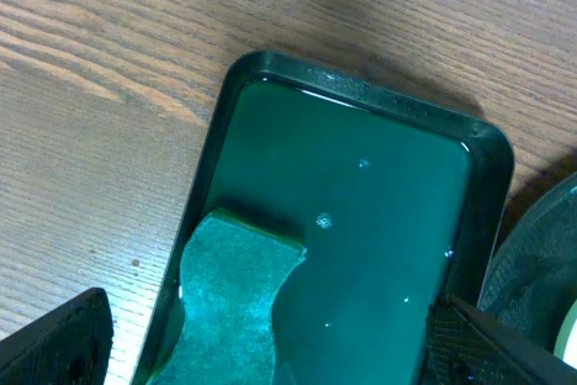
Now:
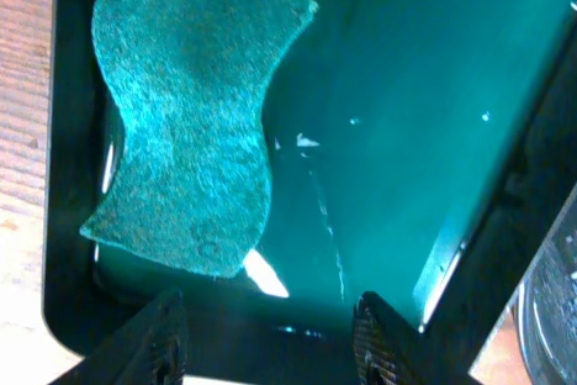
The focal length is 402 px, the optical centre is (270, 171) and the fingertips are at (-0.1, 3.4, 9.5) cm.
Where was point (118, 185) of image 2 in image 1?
[177, 355]
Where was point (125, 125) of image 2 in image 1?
[186, 314]
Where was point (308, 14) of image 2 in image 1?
[302, 255]
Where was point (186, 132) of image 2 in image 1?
[229, 321]
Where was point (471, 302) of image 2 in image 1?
out of view
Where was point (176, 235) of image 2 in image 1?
out of view
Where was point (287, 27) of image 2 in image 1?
[291, 262]
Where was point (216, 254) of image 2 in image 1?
out of view
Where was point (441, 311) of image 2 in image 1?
out of view
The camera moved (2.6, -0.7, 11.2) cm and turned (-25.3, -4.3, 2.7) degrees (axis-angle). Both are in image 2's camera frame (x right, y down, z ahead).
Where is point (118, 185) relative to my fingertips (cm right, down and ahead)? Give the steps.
Same point in image 1: (177, 355)
Lens distortion: small
Without the rotation = (177, 355) rotated by (25.3, 4.3, -2.7) degrees = (220, 168)
Parallax in x = 220 - 118 = 102 px
Pixels from centre = 220 - 270 = -50 px
Depth = (focal length * move right - pixels from centre * move ahead) / parallax = (402 * 2.6 - (-50) * 11.2) / 102 = (1045.2 - (-560)) / 102 = 1605.2 / 102 = 15.7 cm
Right of the camera = (x - centre x) * depth / focal length = (118 - 270) * 15.7 / 402 = -5.9 cm
Down from the camera = (y - centre y) * depth / focal length = (185 - 171) * 15.7 / 402 = 0.5 cm
Offset = (right, down, depth) - fingertips = (-5.9, 0.5, 15.7) - (-0.1, 3.4, 9.5) = (-5.8, -2.9, 6.2) cm
If I closed now, would that point be between the fingertips? no
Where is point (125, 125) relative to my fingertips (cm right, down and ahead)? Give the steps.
Same point in image 1: (186, 314)
Lens distortion: small
Without the rotation = (186, 314) rotated by (25.3, 4.3, -2.7) degrees = (223, 133)
Parallax in x = 223 - 125 = 98 px
Pixels from centre = 223 - 270 = -47 px
Depth = (focal length * move right - pixels from centre * move ahead) / parallax = (402 * 2.6 - (-47) * 11.2) / 98 = (1045.2 - (-526.4)) / 98 = 1571.6 / 98 = 16.0 cm
Right of the camera = (x - centre x) * depth / focal length = (125 - 270) * 16.0 / 402 = -5.8 cm
Down from the camera = (y - centre y) * depth / focal length = (125 - 171) * 16.0 / 402 = -1.8 cm
Offset = (right, down, depth) - fingertips = (-5.8, -1.8, 16.0) - (-0.1, 3.4, 9.5) = (-5.7, -5.2, 6.5) cm
If I closed now, would that point be between the fingertips? no
